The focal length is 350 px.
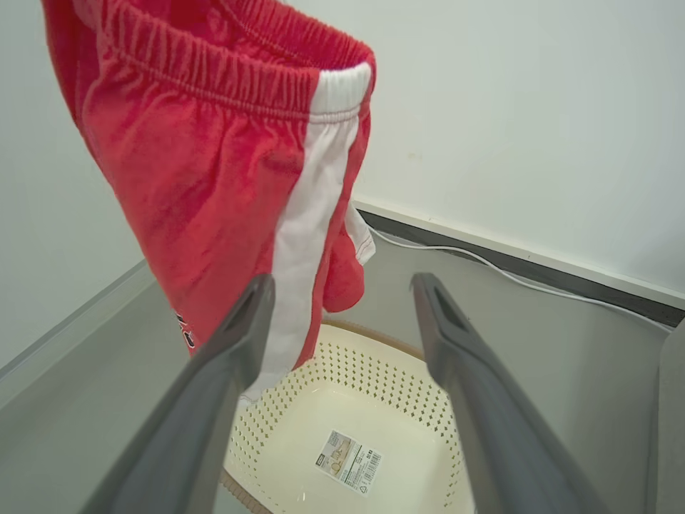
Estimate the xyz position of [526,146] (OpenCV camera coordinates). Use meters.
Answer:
(0.270, -0.161, 0.520)

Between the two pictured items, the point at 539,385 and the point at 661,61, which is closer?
the point at 661,61

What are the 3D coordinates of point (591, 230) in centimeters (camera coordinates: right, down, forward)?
(37.2, -4.0, 53.1)

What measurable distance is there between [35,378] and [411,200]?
2.246 ft

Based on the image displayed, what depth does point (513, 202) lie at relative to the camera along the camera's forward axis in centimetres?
57.9

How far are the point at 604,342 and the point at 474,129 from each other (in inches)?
14.75

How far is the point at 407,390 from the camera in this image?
1.303 feet

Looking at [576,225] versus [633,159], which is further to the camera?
[576,225]

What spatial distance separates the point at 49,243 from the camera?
484 mm

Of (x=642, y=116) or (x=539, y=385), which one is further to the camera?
(x=539, y=385)

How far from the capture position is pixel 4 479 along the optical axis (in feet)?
1.26

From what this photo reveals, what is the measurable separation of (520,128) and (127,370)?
66.2 centimetres

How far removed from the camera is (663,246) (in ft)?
1.59

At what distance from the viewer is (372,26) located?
0.55m

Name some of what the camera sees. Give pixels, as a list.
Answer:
- basket (367, 379)

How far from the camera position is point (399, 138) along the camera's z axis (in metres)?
0.63

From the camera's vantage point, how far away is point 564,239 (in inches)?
22.18

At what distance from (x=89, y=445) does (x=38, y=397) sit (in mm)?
134
